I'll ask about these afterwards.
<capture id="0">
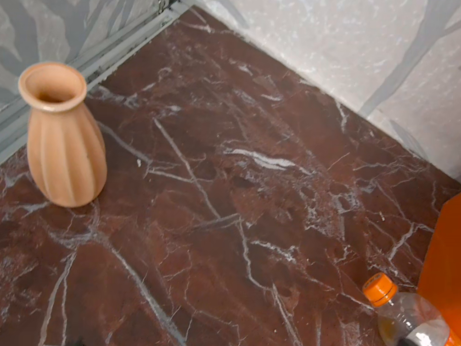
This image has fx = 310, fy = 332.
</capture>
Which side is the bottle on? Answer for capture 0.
right
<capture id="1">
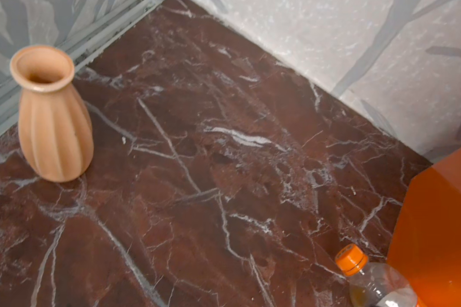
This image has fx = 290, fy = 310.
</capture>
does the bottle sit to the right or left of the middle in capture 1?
right
